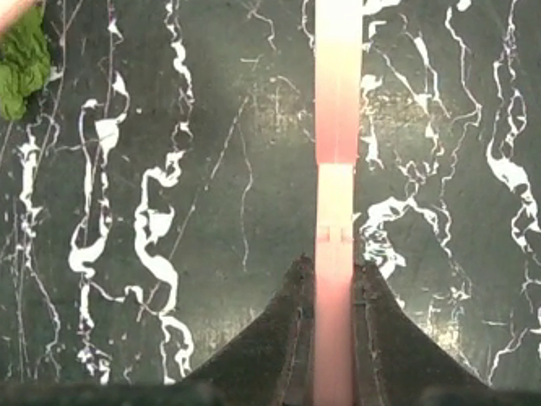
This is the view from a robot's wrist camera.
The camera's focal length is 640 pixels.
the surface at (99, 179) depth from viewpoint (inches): 15.5
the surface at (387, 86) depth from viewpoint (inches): 15.1
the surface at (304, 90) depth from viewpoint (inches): 15.2
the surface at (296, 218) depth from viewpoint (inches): 15.3
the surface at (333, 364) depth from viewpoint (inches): 3.6
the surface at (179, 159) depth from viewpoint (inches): 15.4
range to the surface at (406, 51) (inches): 15.0
